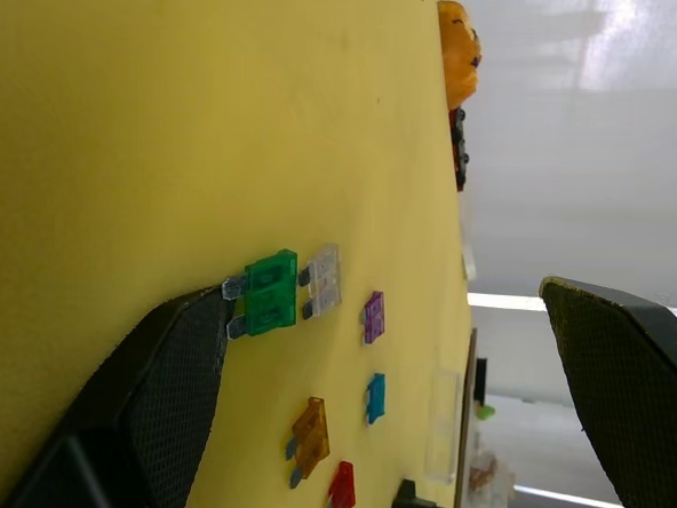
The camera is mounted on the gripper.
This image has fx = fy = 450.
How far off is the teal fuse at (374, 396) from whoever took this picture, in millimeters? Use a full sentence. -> The depth of the teal fuse at (374, 396) is 202 mm.
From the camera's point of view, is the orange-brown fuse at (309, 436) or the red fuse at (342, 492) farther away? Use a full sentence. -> Of the pair the red fuse at (342, 492) and the orange-brown fuse at (309, 436), the one farther out is the red fuse.
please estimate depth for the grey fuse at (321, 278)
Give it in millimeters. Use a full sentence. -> The grey fuse at (321, 278) sits 137 mm from the camera.
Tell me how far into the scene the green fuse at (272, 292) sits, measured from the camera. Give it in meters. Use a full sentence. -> From the lens, the green fuse at (272, 292) is about 0.102 m away.
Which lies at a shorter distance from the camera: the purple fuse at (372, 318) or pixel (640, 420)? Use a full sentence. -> Of pixel (640, 420) and the purple fuse at (372, 318), the one nearer the lens is pixel (640, 420).
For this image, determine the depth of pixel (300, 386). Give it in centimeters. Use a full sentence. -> In camera coordinates, pixel (300, 386) has a depth of 13.0 cm.
